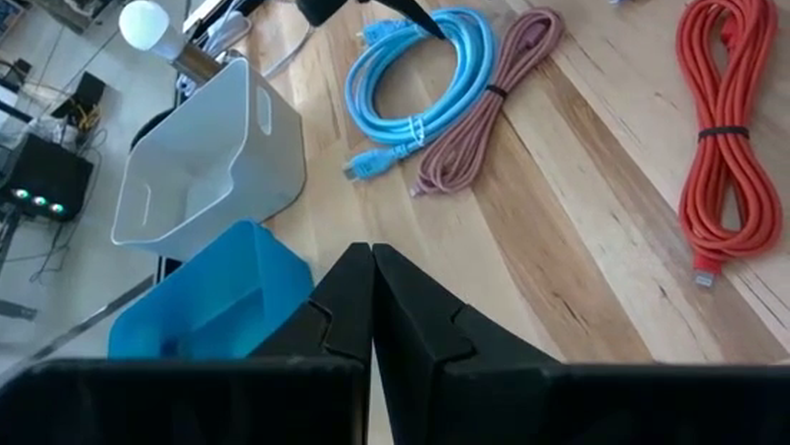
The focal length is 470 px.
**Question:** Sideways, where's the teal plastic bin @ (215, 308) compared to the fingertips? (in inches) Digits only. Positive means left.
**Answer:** 4.7

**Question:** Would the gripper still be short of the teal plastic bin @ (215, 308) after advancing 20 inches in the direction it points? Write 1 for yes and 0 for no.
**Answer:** 0

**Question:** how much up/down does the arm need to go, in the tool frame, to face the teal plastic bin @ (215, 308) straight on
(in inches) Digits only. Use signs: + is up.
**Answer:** -7.4

